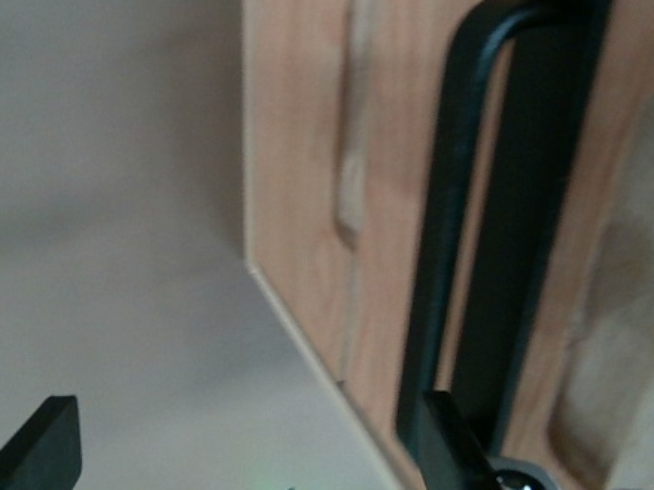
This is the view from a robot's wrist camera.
(1) Quick one: lateral offset from the jaws to the black bar handle located at (446, 185)?
Solution: Right 0.056 m.
(2) Quick one: lateral offset from the jaws to the top drawer located at (508, 121)?
Solution: Right 0.079 m.
(3) fingertips to the top drawer located at (508, 121), forward component along the gripper's axis only?
Solution: Roughly 0.023 m.
